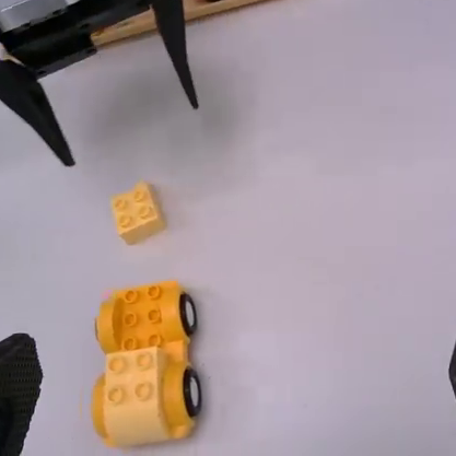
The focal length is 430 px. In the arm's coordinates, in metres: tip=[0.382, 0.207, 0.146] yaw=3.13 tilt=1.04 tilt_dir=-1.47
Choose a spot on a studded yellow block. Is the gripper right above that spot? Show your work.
Studded yellow block: pixel (138, 215)
Going straight down, the gripper lands at: (303, 429)
Error right in the image: about -0.110 m
Error up in the image: about 0.143 m
Image right, in the arm's axes = (cos(yaw), sin(yaw)) = (cos(3.13), sin(3.13)) = (-1.000, 0.012)
Image up, in the arm's axes = (-sin(yaw), cos(yaw)) = (-0.012, -1.000)
Move = error right * image right + error up * image up = -0.110 * (-1.000, 0.012) + 0.143 * (-0.012, -1.000) = (0.108, -0.144) m
New position = tip + move = (0.382, 0.207) + (0.108, -0.144) = (0.490, 0.063) m
Length of the move = sqrt(0.108^2 + (-0.144)^2) = 0.180 m
Lined up (within 0.02 m)? 0.180 >= 0.02, so no
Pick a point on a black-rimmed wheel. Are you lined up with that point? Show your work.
Black-rimmed wheel: pixel (191, 384)
Going straight down, the gripper lands at: (303, 429)
Error right in the image: about -0.062 m
Error up in the image: about 0.023 m
Image right, in the arm's axes = (cos(yaw), sin(yaw)) = (cos(3.13), sin(3.13)) = (-1.000, 0.012)
Image up, in the arm's axes = (-sin(yaw), cos(yaw)) = (-0.012, -1.000)
Move = error right * image right + error up * image up = -0.062 * (-1.000, 0.012) + 0.023 * (-0.012, -1.000) = (0.062, -0.024) m
New position = tip + move = (0.382, 0.207) + (0.062, -0.024) = (0.444, 0.183) m
Length of the move = sqrt(0.062^2 + (-0.024)^2) = 0.066 m
Lined up (within 0.02 m)? 0.066 >= 0.02, so no
